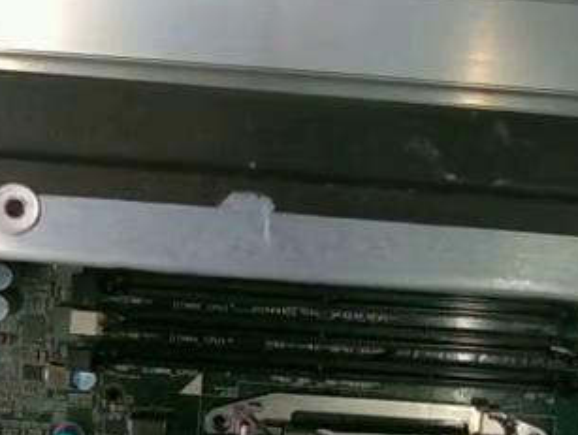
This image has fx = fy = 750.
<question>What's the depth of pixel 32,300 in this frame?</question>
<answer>Pixel 32,300 has a depth from the camera of 214 millimetres.</answer>
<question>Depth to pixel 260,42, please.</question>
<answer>Looking through the camera, pixel 260,42 is about 250 millimetres away.</answer>
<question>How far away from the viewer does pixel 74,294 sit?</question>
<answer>Pixel 74,294 sits 201 millimetres from the camera.</answer>
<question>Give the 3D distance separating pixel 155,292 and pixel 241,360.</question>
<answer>Straight-line distance, pixel 155,292 to pixel 241,360: 32 millimetres.</answer>
